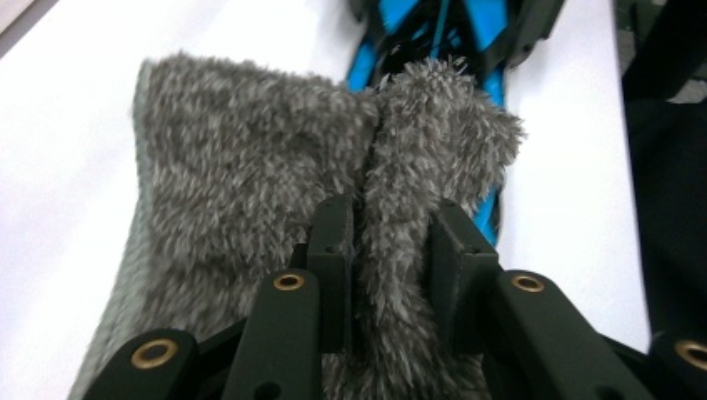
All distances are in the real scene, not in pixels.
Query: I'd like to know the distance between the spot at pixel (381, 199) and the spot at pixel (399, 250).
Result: About 1.5 centimetres, straight-line.
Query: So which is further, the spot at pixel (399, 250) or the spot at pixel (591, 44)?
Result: The spot at pixel (591, 44) is the more distant one.
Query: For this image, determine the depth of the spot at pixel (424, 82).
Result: Estimated at 11.1 centimetres.
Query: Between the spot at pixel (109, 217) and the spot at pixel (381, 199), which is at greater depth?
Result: I'd go with the spot at pixel (109, 217).
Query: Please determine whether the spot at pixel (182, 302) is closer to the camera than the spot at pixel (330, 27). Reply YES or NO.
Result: YES
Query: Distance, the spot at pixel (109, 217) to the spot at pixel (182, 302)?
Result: Around 6.5 centimetres, point to point.
